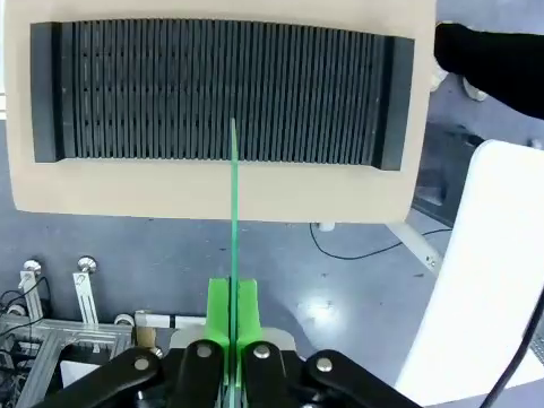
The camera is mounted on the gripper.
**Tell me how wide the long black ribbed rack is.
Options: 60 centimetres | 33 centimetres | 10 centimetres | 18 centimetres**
18 centimetres

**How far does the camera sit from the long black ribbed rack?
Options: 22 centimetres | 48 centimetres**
48 centimetres

